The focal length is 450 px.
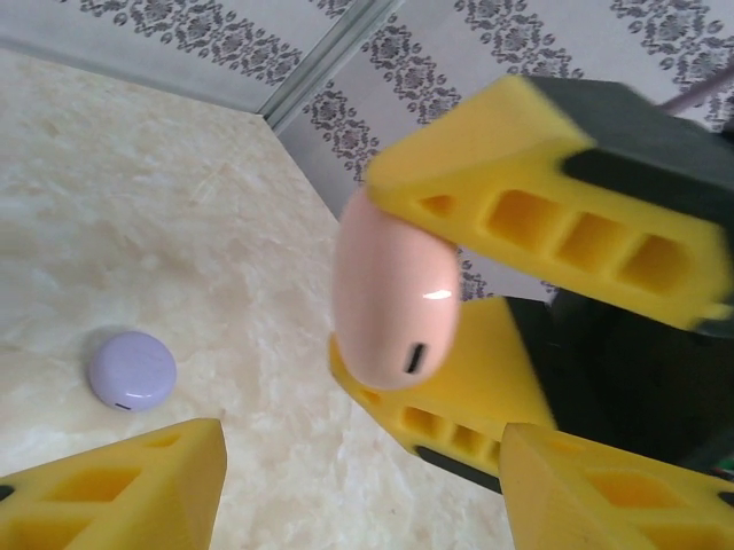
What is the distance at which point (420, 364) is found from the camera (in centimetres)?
9.1

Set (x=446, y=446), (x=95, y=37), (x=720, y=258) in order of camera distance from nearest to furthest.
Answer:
(x=720, y=258) < (x=446, y=446) < (x=95, y=37)

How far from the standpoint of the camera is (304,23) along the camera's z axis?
622 millimetres

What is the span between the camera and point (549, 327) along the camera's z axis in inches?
6.03

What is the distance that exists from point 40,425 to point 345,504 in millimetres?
218

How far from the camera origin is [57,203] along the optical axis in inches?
12.24

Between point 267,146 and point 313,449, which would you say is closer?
point 313,449

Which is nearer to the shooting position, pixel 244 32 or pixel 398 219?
pixel 398 219

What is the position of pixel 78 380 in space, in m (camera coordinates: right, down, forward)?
(-0.158, 0.057, 0.251)

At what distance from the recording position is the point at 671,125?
0.081 meters

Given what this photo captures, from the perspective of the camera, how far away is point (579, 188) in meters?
0.071

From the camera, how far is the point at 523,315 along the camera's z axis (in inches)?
6.08

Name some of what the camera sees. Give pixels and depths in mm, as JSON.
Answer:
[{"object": "pink case", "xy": [390, 303], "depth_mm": 84}, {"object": "table", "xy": [173, 206], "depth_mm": 404}, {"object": "purple case", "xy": [132, 369], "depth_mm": 259}]

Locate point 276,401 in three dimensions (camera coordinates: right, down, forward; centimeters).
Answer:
(-6.6, 9.8, 35.9)

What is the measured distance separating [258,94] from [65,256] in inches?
19.04

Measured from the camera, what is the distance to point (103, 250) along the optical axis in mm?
318

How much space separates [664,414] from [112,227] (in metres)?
0.353

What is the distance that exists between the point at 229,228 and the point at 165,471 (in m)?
0.401
